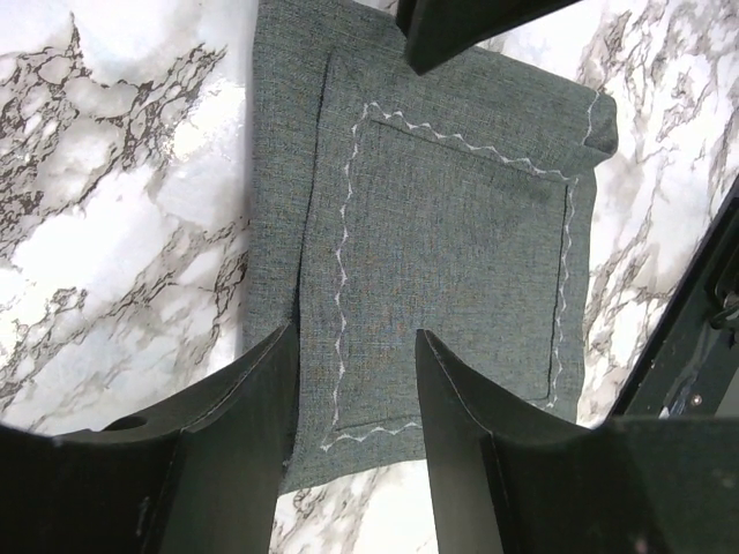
Relative to the gripper, the grey cloth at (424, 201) is on the right.
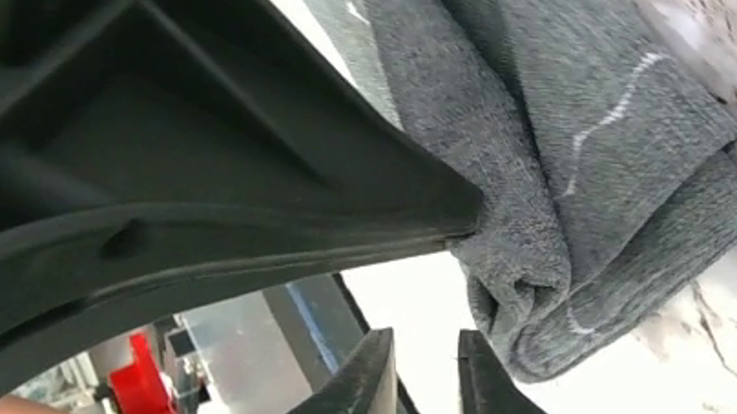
Relative to the gripper, the grey cloth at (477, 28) is on the right.
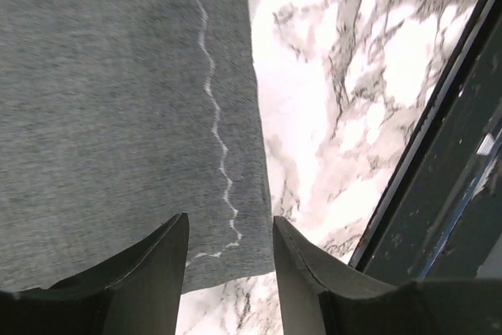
Relative to the gripper, the grey cloth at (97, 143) is on the left.
